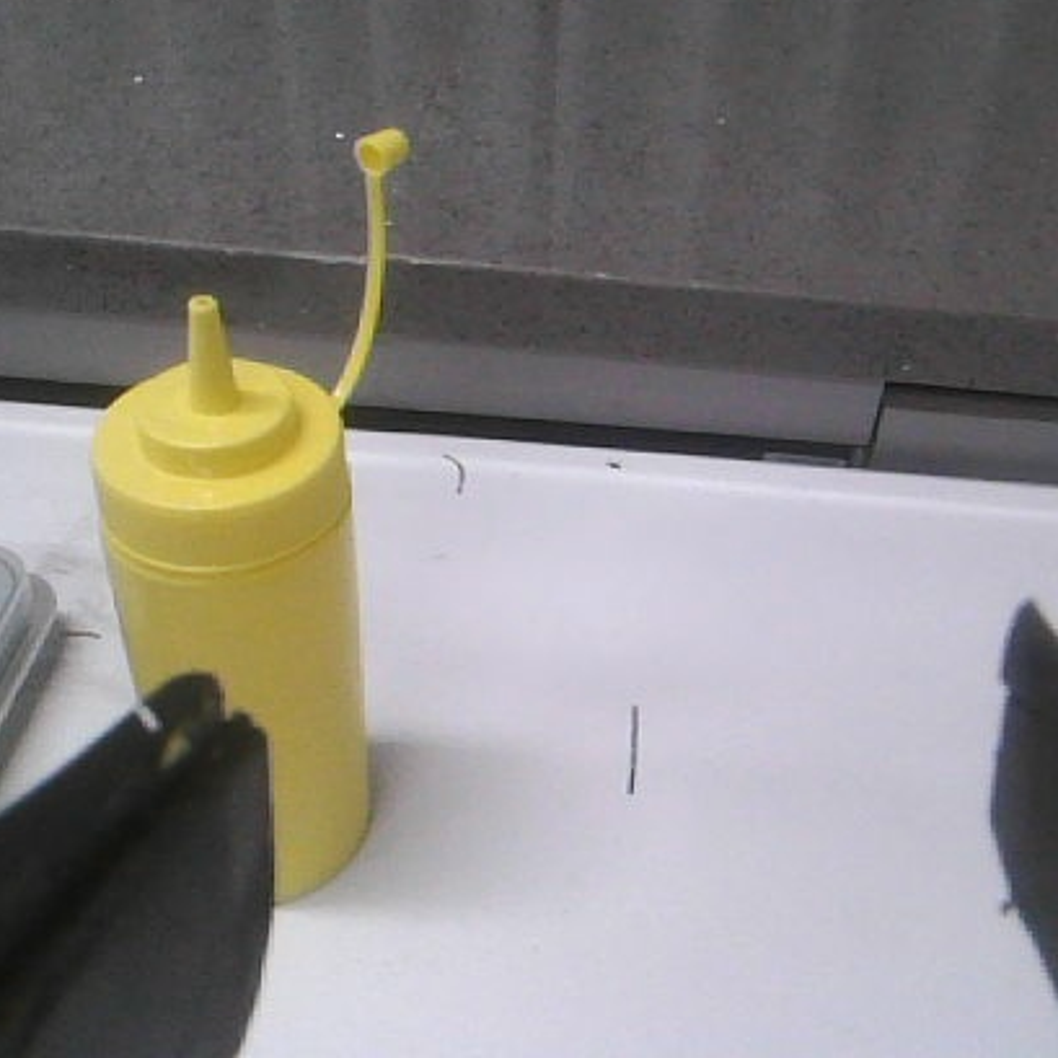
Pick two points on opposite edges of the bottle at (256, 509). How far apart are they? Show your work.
Real span ≈ 5.9 cm
Opposite edges: (98, 500), (349, 515)
Apparent span = sqrt((349 - 98)^2 + (515 - 500)^2) = 251 px
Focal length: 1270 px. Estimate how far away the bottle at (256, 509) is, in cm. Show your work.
Distance from the camera = focal length * real span / apparent span = 1270 * 5.9 / 251 = 29.9 cm
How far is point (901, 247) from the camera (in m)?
0.559
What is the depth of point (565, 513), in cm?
54.6
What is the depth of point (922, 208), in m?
0.590
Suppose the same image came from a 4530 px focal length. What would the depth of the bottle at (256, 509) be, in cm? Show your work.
Distance from the camera = focal length * real span / apparent span = 4530 * 5.9 / 251 = 106.5 cm
